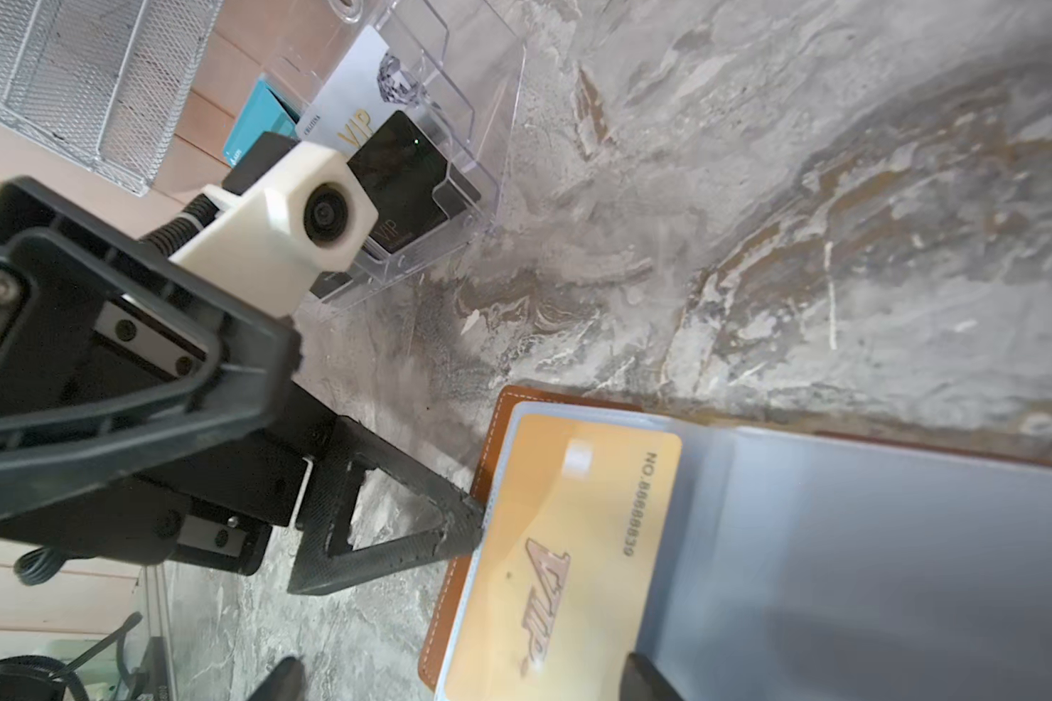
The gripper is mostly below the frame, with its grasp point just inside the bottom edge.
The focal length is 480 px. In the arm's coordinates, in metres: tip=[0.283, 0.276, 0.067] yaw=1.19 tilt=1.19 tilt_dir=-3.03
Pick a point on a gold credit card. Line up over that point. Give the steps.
Gold credit card: pixel (558, 583)
Spot straight below the gripper: (582, 680)
Gap right in the image ≈ -0.004 m
Gap up in the image ≈ 0.022 m
Image right, in the arm's axes = (cos(yaw), sin(yaw)) = (cos(1.19), sin(1.19)) = (0.372, 0.928)
Image up, in the arm's axes = (-sin(yaw), cos(yaw)) = (-0.928, 0.372)
Move = gap right × image right + gap up × image up = -0.004 × (0.372, 0.928) + 0.022 × (-0.928, 0.372) = (-0.022, 0.004) m
Goal = tip + move = (0.283, 0.276) + (-0.022, 0.004) = (0.261, 0.280) m
Distance to move = √((-0.022)² + 0.004²) = 0.022 m
Lined up already (within 0.02 m)? 0.022 ≥ 0.02, so no
